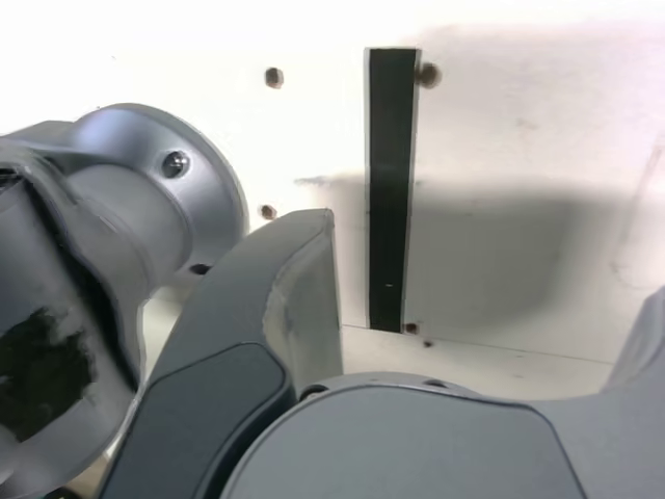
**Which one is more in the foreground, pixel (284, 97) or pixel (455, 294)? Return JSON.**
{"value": "pixel (284, 97)"}

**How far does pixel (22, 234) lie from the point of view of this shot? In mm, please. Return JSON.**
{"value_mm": 124}

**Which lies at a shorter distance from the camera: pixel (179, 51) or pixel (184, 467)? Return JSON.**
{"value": "pixel (184, 467)"}

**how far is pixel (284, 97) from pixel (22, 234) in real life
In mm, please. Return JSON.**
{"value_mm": 110}

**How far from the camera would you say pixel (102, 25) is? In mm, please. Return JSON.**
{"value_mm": 176}

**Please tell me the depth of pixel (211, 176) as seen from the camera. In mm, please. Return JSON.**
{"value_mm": 194}

